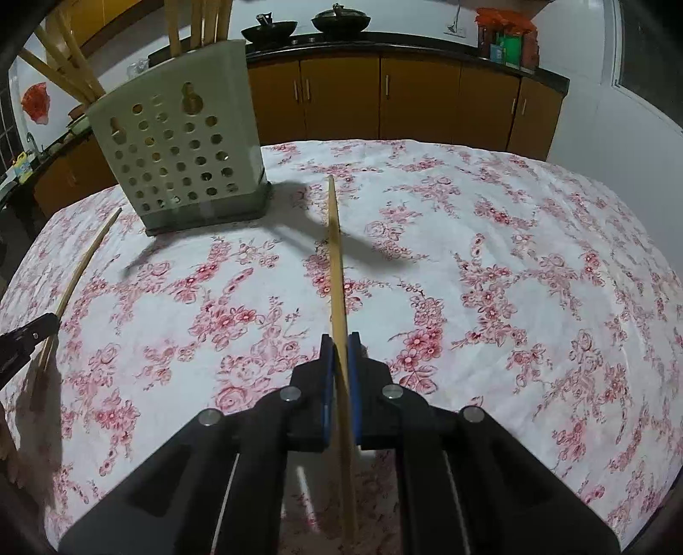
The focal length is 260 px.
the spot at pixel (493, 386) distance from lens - 11.1 centimeters
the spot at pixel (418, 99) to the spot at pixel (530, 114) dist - 71.9 centimeters
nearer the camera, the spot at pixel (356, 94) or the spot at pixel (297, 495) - The spot at pixel (297, 495)
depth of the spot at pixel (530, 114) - 99.0 centimeters
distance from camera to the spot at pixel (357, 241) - 18.3 centimeters
